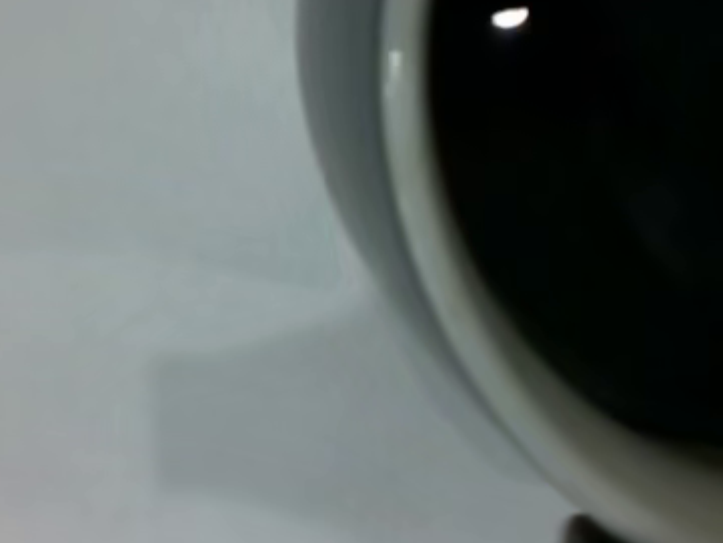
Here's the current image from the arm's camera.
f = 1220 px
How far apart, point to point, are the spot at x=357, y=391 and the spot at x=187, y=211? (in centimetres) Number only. 4.0
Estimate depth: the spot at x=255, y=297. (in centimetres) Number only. 19.3
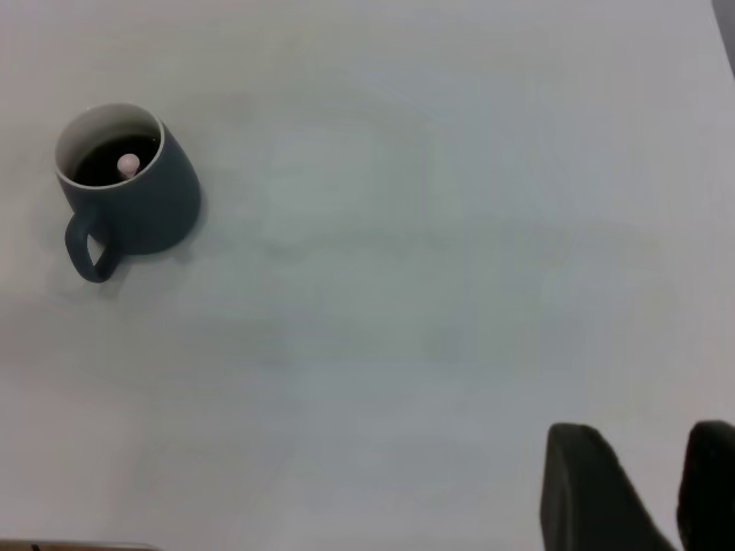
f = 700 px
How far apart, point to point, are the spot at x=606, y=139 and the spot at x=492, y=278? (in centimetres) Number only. 17.8
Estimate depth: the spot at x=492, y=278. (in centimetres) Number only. 54.4
